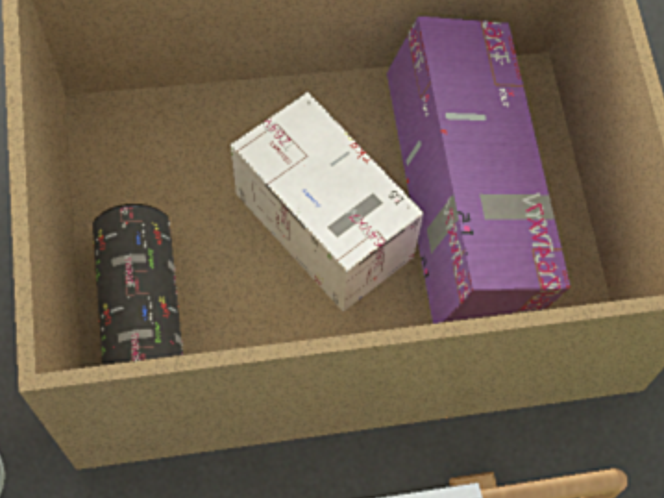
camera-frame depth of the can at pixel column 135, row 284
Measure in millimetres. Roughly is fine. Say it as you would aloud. seven hundred seventy-six millimetres
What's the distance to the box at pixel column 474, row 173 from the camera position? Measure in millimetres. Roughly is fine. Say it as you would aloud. seven hundred eighty-four millimetres
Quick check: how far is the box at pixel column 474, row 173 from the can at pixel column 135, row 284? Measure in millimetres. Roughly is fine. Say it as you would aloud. two hundred forty millimetres
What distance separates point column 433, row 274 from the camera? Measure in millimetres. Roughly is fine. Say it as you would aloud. eight hundred five millimetres
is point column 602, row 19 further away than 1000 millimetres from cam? no
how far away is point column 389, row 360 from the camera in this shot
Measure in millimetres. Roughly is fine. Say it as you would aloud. six hundred sixty-six millimetres
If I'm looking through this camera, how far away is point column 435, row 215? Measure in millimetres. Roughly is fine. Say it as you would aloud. eight hundred two millimetres
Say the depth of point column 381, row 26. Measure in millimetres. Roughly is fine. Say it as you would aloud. eight hundred sixty-eight millimetres
